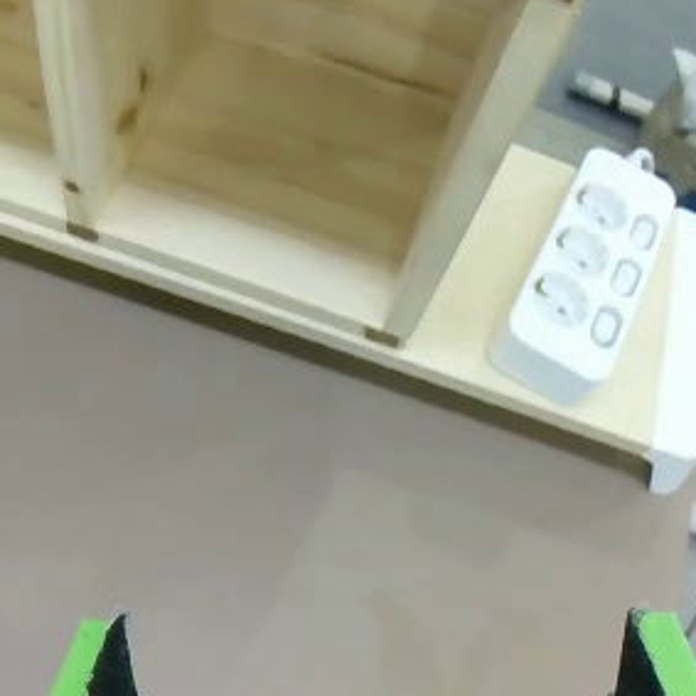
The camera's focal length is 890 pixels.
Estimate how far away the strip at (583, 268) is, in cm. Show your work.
Actual span ≈ 6.9 cm
Endpoints: (540, 249), (641, 295)
Span in the image = √((641 − 540)² + (295 − 249)²) = 111 px
Distance from the camera = focal length × actual span ÷ span in the image = 890 × 6.9 ÷ 111 = 55.3 cm
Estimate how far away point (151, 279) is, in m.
0.524
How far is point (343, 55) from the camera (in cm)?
56.8
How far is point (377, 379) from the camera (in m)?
0.574
